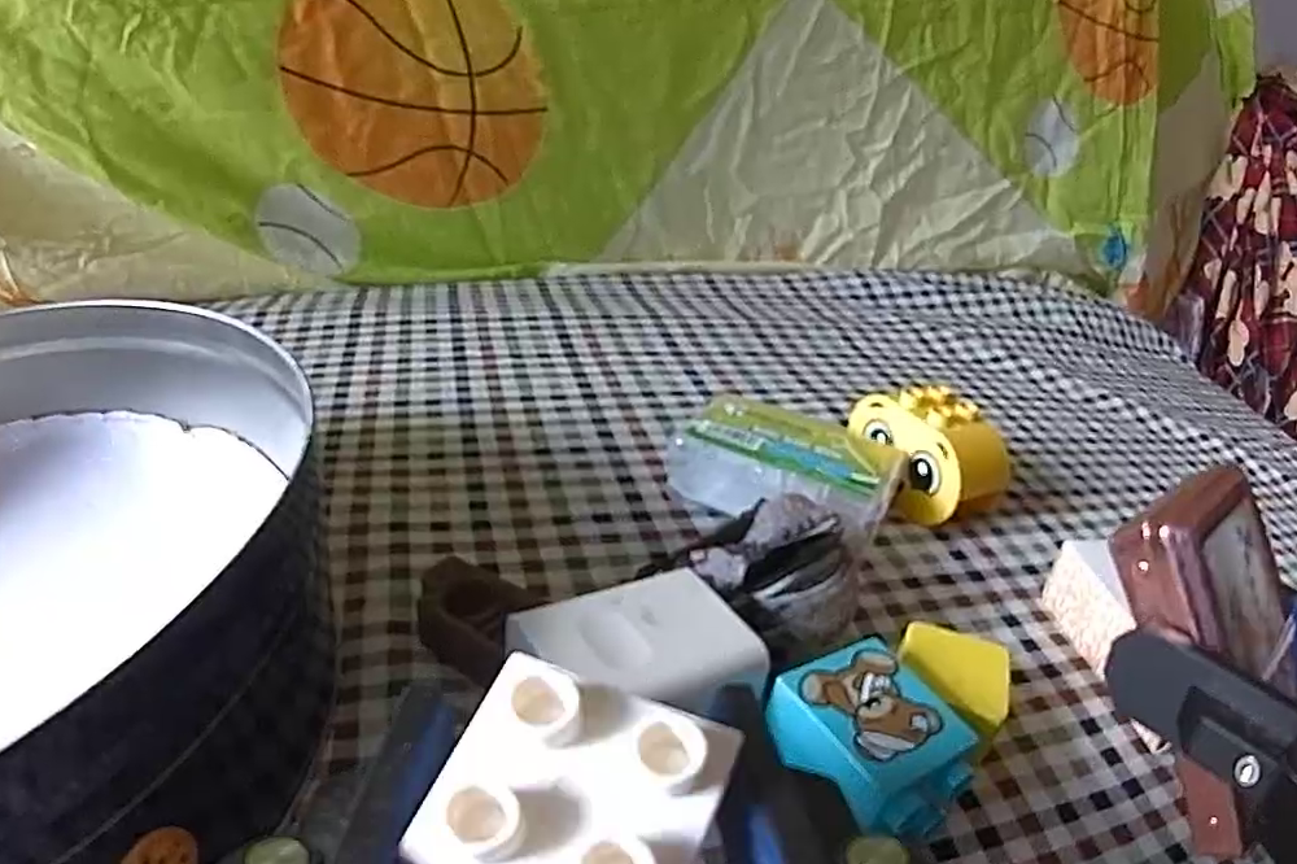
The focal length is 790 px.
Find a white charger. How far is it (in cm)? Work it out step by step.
Position in the image: (640, 645)
Endpoints: (557, 602), (770, 664)
Span in pixels = √((770 − 557)² + (664 − 602)²) = 222 px
Real span ≈ 4.9 cm
Distance from the camera = focal length × real span ÷ span in pixels = 790 × 4.9 ÷ 222 = 17.4 cm
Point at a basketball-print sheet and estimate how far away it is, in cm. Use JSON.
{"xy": [406, 78], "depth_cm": 39.2}
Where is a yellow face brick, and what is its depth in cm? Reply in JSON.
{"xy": [929, 453], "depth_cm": 27.0}
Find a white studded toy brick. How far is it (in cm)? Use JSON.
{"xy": [568, 807], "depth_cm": 8.4}
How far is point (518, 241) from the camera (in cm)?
48.1
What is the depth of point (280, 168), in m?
0.409
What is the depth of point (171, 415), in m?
0.276
